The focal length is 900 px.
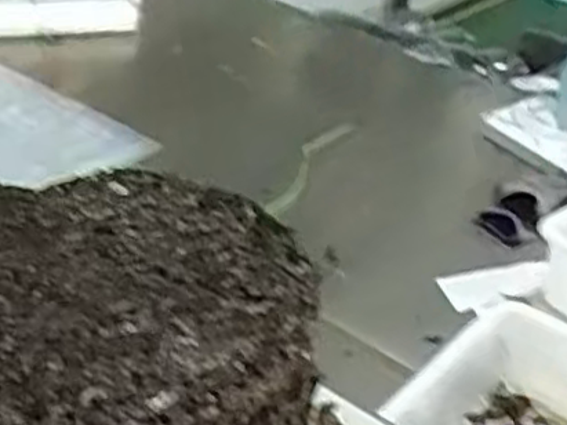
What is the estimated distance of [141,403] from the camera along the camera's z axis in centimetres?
40.0

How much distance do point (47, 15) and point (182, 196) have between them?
1.381 metres

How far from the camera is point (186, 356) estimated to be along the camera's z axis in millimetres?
431

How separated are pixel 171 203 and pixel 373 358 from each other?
0.606m

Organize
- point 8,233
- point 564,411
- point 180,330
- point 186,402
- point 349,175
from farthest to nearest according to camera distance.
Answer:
point 349,175 > point 564,411 > point 8,233 > point 180,330 > point 186,402

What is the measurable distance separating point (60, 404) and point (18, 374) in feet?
0.097

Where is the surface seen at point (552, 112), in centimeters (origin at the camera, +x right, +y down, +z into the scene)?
(48.2, -17.7, 161.3)

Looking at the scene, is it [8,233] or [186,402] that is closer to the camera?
[186,402]

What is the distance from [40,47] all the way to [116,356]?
1.342 meters

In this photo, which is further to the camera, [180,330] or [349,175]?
[349,175]

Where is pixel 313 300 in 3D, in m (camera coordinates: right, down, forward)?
(0.016, 0.047, 0.480)

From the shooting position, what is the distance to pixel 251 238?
0.515 meters

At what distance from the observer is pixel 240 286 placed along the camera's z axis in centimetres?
47.6

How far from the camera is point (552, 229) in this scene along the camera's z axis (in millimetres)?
1137

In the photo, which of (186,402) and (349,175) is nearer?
(186,402)

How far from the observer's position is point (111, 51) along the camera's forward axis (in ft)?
5.742

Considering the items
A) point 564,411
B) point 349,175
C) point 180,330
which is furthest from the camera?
point 349,175

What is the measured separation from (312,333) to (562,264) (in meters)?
0.766

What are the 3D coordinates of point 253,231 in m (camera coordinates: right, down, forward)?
(-0.017, 0.011, 0.520)

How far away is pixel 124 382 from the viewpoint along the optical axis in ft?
1.350

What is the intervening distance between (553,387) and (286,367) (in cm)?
60.7

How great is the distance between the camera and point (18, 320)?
1.466 ft

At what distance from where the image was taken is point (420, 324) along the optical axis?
1132 mm
